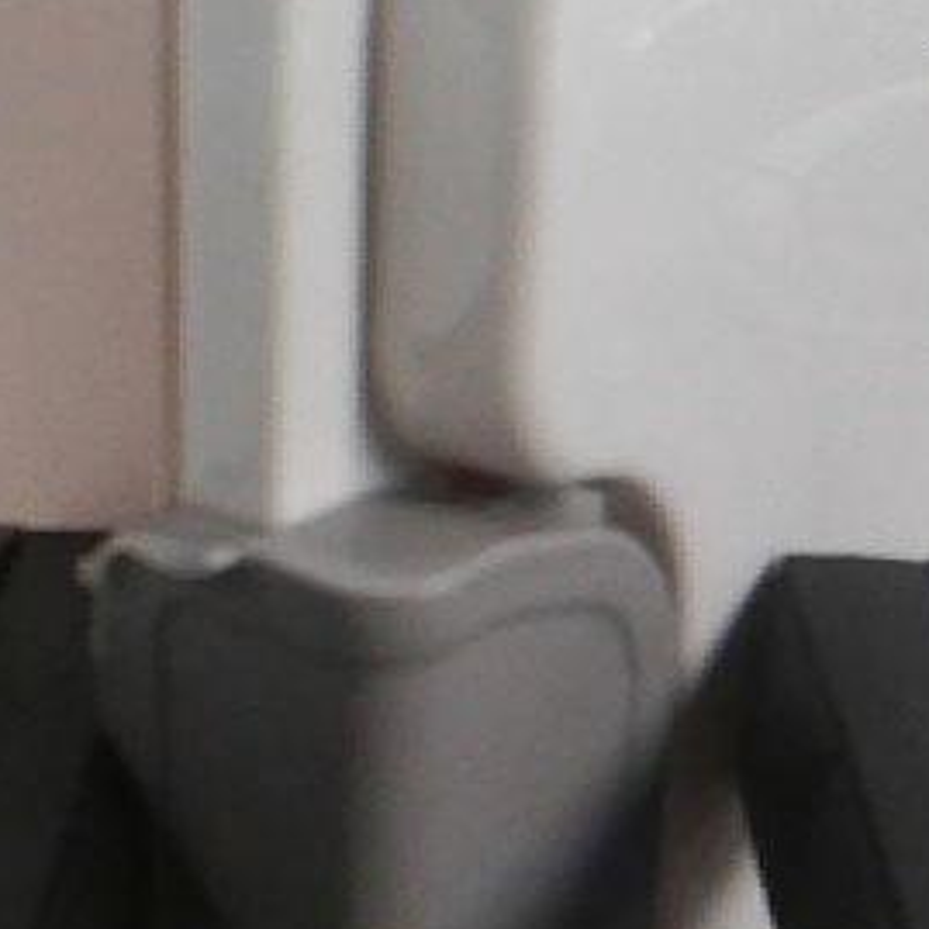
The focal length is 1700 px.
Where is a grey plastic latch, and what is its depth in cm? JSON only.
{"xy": [385, 713], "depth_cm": 8.5}
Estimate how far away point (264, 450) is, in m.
0.090
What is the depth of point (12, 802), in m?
0.083
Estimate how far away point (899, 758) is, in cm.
8.9
